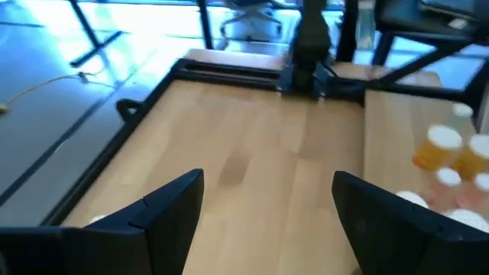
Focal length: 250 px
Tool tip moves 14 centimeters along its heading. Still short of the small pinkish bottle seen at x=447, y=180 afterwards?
Yes
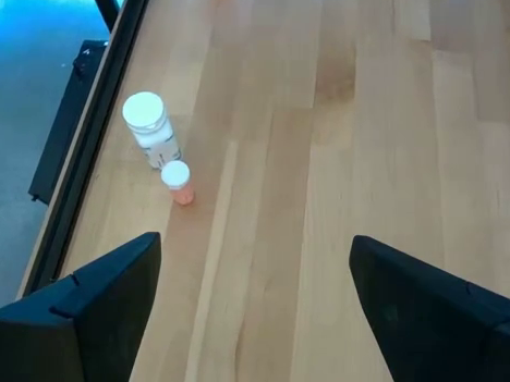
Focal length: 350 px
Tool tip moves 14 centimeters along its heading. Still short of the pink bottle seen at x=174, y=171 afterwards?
Yes
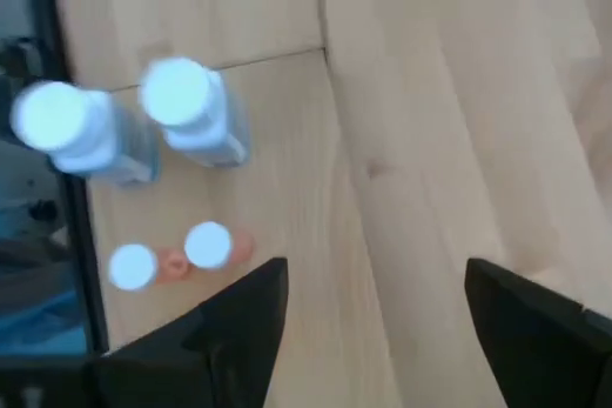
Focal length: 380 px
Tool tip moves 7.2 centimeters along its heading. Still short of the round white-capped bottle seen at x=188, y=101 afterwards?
Yes
